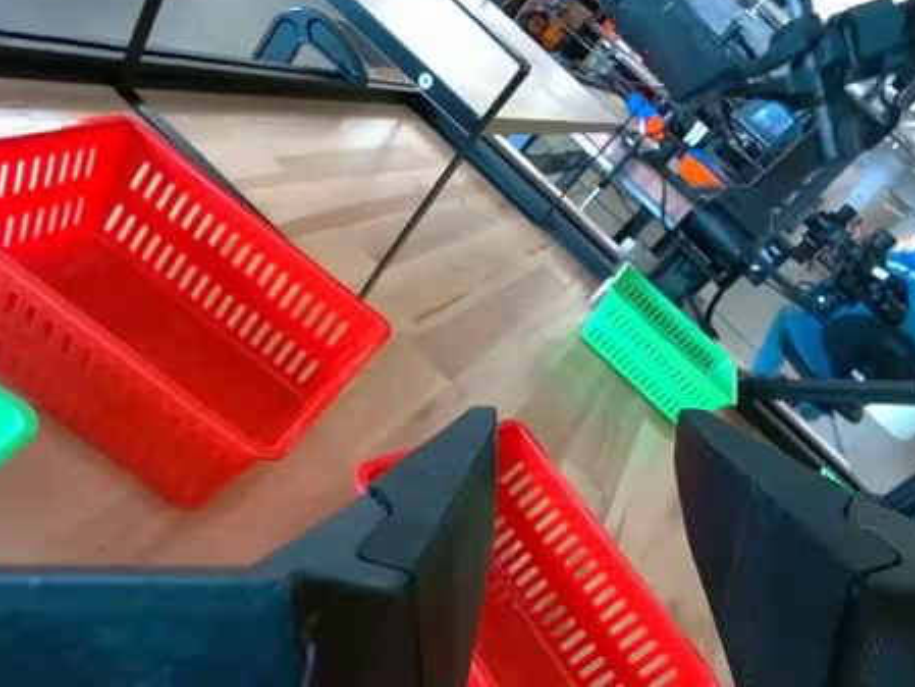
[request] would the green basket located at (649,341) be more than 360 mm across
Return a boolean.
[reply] false
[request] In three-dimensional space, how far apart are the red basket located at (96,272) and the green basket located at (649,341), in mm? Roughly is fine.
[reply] 424
